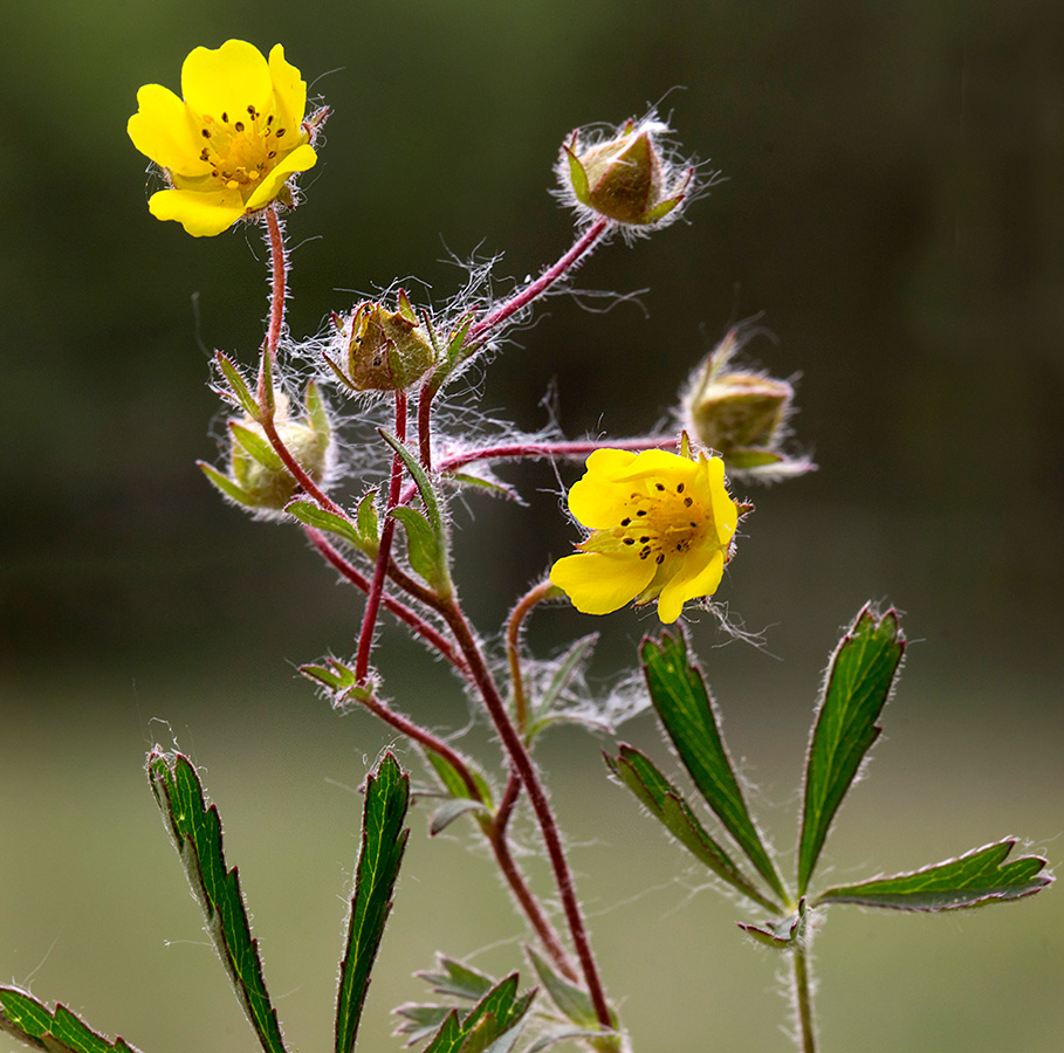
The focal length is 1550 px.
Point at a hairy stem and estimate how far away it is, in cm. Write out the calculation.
Position in the image: (537, 804)
Endpoints: (450, 597), (611, 1029)
Apparent size = sqrt((611 - 450)**2 + (1029 - 597)**2) = 461 px
Actual size ~ 3.3 cm
Depth = focal length * actual size / apparent size = 1550 * 3.3 / 461 = 11.1 cm
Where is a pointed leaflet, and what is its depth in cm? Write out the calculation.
Position in the image: (845, 725)
Endpoints: (798, 894), (887, 611)
Apparent size = sqrt((887 - 798)**2 + (894 - 611)**2) = 297 px
Actual size ~ 2.4 cm
Depth = focal length * actual size / apparent size = 1550 * 2.4 / 297 = 12.5 cm
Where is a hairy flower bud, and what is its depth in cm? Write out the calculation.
Position in the image: (740, 413)
Endpoints: (705, 360), (781, 473)
Apparent size = sqrt((781 - 705)**2 + (473 - 360)**2) = 136 px
Actual size ~ 1.3 cm
Depth = focal length * actual size / apparent size = 1550 * 1.3 / 136 = 14.8 cm
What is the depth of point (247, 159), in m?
0.120
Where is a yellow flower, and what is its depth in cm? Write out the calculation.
Position in the image: (224, 136)
Endpoints: (172, 218), (280, 45)
Apparent size = sqrt((280 - 172)**2 + (218 - 45)**2) = 204 px
Actual size ~ 1.6 cm
Depth = focal length * actual size / apparent size = 1550 * 1.6 / 204 = 12.2 cm
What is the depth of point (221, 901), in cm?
10.8
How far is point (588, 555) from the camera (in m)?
0.113
